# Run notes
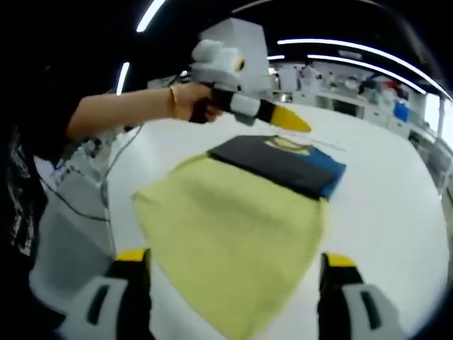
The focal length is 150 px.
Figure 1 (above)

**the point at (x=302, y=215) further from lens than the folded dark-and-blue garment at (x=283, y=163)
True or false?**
false

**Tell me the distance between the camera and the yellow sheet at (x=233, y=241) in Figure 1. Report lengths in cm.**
19.0 centimeters

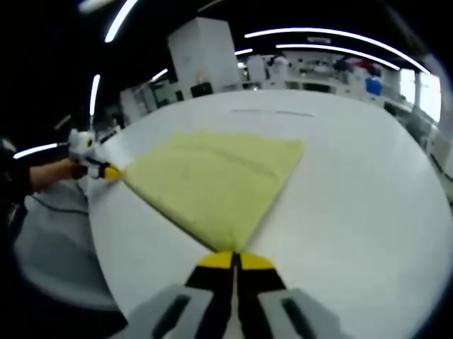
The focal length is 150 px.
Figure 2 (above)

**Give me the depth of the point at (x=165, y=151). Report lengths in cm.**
33.1 centimeters

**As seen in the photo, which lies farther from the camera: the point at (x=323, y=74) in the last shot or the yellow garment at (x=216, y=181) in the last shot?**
the point at (x=323, y=74) in the last shot

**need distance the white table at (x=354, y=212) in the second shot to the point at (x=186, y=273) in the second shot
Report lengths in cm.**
18.3 centimeters

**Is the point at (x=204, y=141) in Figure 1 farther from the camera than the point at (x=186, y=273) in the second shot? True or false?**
true

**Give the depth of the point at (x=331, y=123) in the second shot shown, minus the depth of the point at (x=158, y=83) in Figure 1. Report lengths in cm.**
-402.2 centimeters

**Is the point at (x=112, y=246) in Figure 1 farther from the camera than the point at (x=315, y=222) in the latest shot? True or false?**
true

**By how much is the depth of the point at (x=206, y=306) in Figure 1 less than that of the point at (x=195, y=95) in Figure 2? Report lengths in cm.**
235.9 centimeters

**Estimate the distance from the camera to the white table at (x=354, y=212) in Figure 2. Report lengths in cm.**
11.9 centimeters

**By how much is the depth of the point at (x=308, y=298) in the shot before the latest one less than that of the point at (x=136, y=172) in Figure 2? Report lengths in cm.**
17.6 centimeters

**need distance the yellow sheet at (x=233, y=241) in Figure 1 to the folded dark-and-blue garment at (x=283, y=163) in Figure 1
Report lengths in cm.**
20.5 centimeters

